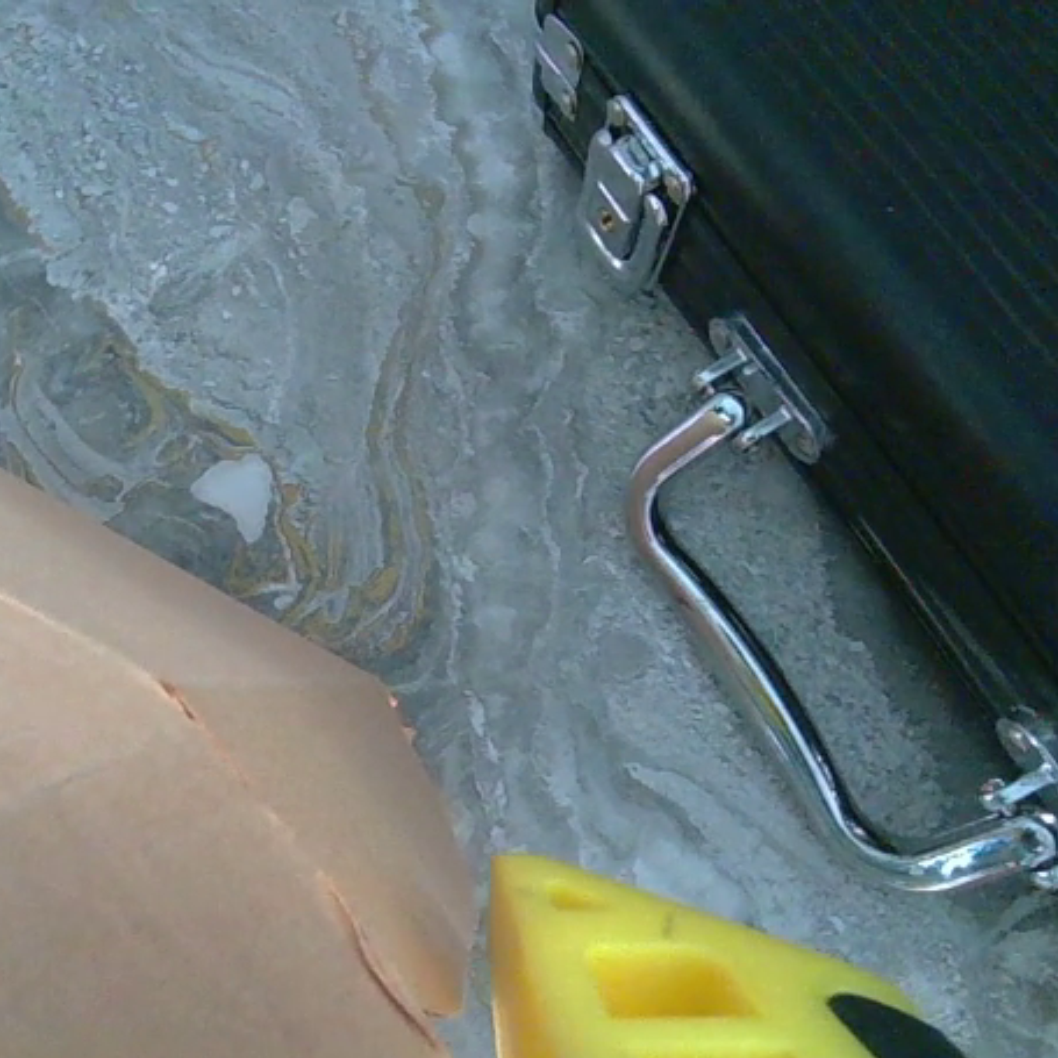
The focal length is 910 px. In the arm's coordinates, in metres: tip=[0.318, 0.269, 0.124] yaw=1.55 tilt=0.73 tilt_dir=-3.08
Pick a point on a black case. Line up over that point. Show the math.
Black case: at (917, 168)
Where the gripper would land: (447, 864)
Error right in the picture: about 0.087 m
Error up in the picture: about 0.115 m
Picture right, in the arm's axes = (cos(yaw), sin(yaw)) = (cos(1.55), sin(1.55)) = (0.021, 1.000)
Picture up, in the arm's axes = (-sin(yaw), cos(yaw)) = (-1.000, 0.021)
Move = error right * picture right + error up * picture up = 0.087 * (0.021, 1.000) + 0.115 * (-1.000, 0.021) = (-0.113, 0.089) m
Goal = tip + move = (0.318, 0.269) + (-0.113, 0.089) = (0.205, 0.358) m
Length of the move = sqrt((-0.113)^2 + 0.089^2) = 0.144 m
Lined up before moving (within 0.02 m)? 0.144 >= 0.02, so no
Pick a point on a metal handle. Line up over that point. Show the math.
Metal handle: at (998, 847)
Where the gripper would land: (447, 864)
Error right in the picture: about 0.100 m
Error up in the picture: about 0.002 m
Picture right, in the arm's axes = (cos(yaw), sin(yaw)) = (cos(1.55), sin(1.55)) = (0.021, 1.000)
Picture up, in the arm's axes = (-sin(yaw), cos(yaw)) = (-1.000, 0.021)
Move = error right * picture right + error up * picture up = 0.100 * (0.021, 1.000) + 0.002 * (-1.000, 0.021) = (0.000, 0.100) m
Goal = tip + move = (0.318, 0.269) + (0.000, 0.100) = (0.318, 0.369) m
Length of the move = sqrt(0.000^2 + 0.100^2) = 0.100 m
Lined up before moving (within 0.02 m)? 0.100 >= 0.02, so no
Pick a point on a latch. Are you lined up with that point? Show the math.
Latch: at (638, 187)
Where the gripper would land: (447, 864)
Error right in the picture: about 0.044 m
Error up in the picture: about 0.129 m
Picture right, in the arm's axes = (cos(yaw), sin(yaw)) = (cos(1.55), sin(1.55)) = (0.021, 1.000)
Picture up, in the arm's axes = (-sin(yaw), cos(yaw)) = (-1.000, 0.021)
Move = error right * picture right + error up * picture up = 0.044 * (0.021, 1.000) + 0.129 * (-1.000, 0.021) = (-0.128, 0.047) m
Goal = tip + move = (0.318, 0.269) + (-0.128, 0.047) = (0.190, 0.316) m
Length of the move = sqrt((-0.128)^2 + 0.047^2) = 0.136 m
Lined up (within 0.02 m)? 0.136 >= 0.02, so no
